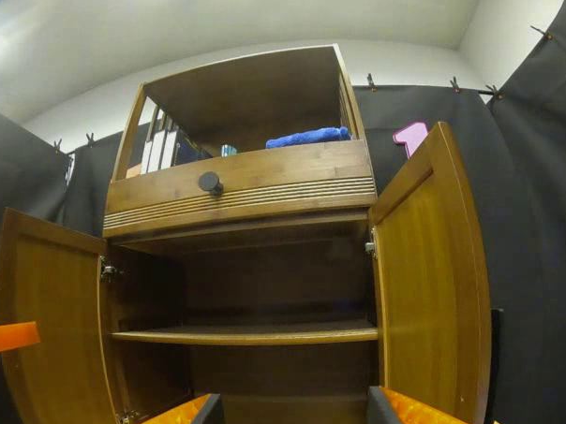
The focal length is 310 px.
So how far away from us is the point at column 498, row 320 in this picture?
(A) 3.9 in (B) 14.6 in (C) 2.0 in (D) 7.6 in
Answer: D
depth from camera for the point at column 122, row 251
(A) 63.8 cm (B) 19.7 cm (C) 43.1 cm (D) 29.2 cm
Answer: A
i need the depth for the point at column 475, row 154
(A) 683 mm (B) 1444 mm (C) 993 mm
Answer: C
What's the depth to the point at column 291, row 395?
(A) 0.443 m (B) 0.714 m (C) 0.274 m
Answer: B
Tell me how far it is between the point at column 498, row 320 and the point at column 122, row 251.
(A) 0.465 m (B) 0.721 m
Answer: B
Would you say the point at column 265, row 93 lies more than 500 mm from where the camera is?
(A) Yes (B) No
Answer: A
